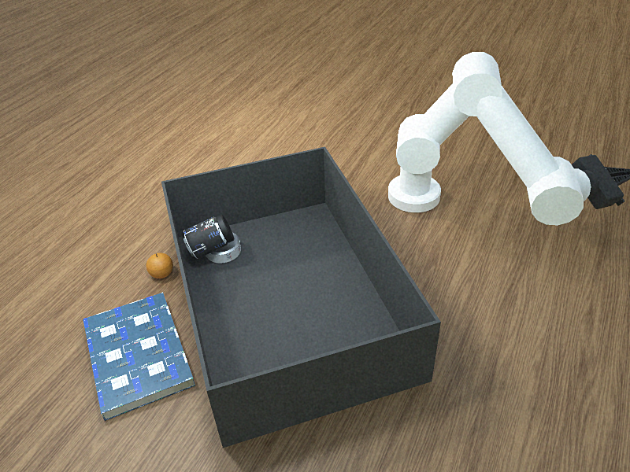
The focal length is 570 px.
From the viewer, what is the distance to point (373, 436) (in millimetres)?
993

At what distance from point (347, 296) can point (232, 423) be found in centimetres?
40.0

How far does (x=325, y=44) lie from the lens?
2.309 m

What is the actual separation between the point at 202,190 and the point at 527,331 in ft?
2.581

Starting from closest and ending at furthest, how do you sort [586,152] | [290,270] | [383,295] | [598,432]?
[598,432] < [383,295] < [290,270] < [586,152]

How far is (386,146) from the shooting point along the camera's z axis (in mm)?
1705

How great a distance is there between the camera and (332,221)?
1442 mm

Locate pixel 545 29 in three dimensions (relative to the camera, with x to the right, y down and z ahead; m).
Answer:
(0.942, -0.845, 2.332)

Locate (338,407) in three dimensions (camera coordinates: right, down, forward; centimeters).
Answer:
(4.2, 31.0, 102.6)

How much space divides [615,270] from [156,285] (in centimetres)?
103.3

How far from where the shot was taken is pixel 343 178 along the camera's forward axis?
129.2cm

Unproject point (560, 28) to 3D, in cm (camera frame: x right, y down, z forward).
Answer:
(100.3, -84.8, 233.1)

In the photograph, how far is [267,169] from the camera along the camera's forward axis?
4.528ft

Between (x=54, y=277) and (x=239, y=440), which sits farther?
(x=54, y=277)

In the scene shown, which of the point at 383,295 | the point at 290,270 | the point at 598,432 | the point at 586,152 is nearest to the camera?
the point at 598,432

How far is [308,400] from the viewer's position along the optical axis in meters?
0.982

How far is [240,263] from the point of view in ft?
4.394

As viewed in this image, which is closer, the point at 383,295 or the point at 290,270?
the point at 383,295

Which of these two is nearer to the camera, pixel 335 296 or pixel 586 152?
pixel 335 296

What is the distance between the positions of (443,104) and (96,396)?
0.954m

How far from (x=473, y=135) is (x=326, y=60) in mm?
731

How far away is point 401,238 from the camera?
1386mm

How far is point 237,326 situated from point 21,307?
19.43 inches
